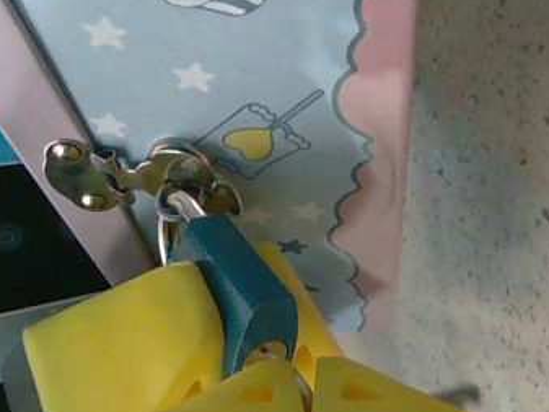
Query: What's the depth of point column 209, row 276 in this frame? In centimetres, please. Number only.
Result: 10.6
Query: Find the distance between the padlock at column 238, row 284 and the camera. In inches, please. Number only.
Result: 3.9
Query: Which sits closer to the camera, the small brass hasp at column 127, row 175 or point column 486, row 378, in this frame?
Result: small brass hasp at column 127, row 175
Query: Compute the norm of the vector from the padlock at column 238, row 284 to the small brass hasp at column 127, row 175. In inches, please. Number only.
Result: 1.3
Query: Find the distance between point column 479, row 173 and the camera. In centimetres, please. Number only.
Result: 20.2
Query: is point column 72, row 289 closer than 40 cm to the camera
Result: yes
